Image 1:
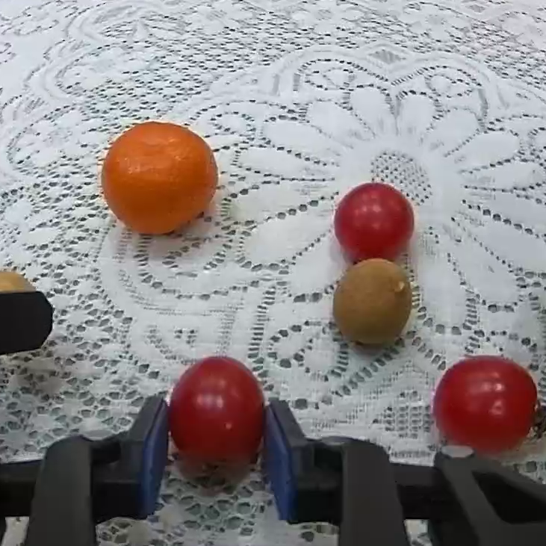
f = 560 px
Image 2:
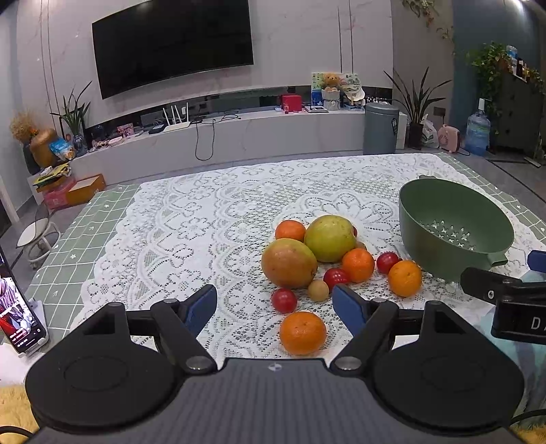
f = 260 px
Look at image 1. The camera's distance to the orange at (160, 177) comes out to 8 inches.
